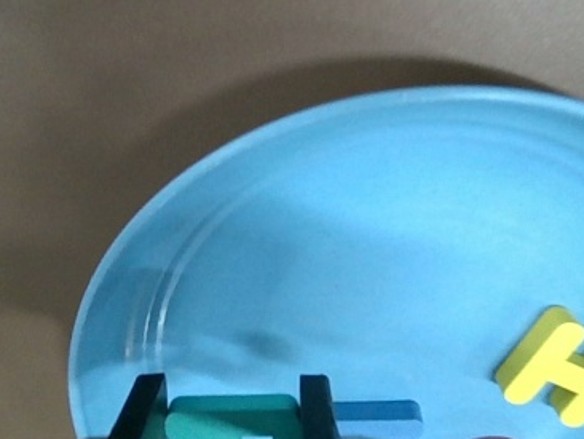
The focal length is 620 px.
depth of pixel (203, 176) 14.2 cm
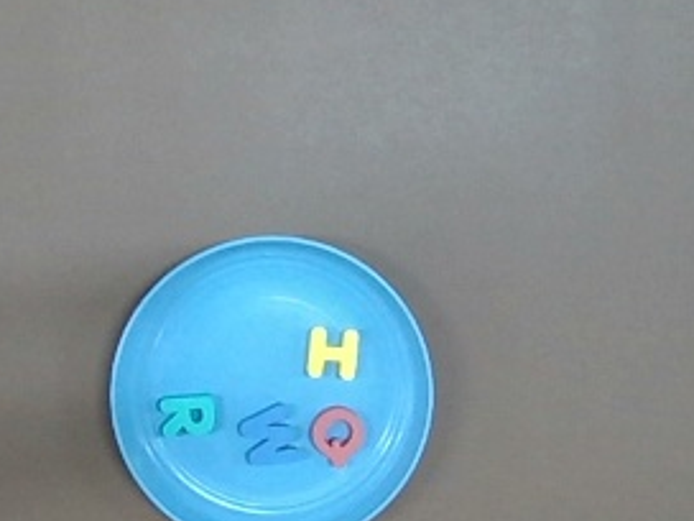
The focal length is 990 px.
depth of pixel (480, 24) 61.6 cm
